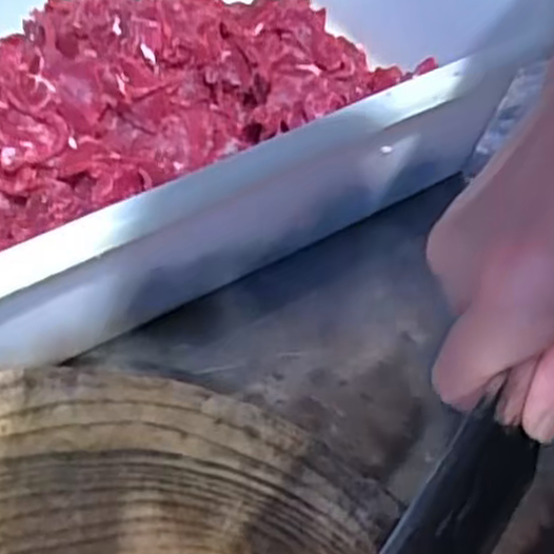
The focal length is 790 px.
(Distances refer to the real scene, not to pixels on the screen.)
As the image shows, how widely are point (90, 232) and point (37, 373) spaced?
72 millimetres

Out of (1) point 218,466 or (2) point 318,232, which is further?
(2) point 318,232

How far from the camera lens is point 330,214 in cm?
51.0

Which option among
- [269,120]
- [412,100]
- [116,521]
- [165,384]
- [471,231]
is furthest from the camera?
[269,120]

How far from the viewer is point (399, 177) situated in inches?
20.69

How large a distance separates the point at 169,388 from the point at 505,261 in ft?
0.638

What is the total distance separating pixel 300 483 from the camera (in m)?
0.331

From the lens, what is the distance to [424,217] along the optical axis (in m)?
0.568

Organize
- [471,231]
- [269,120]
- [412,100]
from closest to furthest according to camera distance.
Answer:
1. [471,231]
2. [412,100]
3. [269,120]

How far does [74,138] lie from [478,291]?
13.74 inches

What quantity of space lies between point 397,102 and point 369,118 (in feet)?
0.069

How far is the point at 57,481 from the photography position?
33.3 centimetres

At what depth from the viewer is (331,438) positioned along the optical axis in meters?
0.461

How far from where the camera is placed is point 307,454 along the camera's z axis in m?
0.340

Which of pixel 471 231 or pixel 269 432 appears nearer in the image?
pixel 471 231

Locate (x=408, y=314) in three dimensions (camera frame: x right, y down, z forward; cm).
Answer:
(8.8, 2.5, 52.7)

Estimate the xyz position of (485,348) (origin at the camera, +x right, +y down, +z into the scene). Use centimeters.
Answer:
(5.8, 2.0, 21.8)

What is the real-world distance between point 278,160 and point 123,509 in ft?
0.638

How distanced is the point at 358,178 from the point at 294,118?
0.060 m

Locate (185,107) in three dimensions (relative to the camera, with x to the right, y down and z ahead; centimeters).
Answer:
(-5.8, -10.8, 51.5)

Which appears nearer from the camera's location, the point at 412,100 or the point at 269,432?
the point at 269,432

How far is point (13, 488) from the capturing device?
33.2 cm

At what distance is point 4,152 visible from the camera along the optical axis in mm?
498
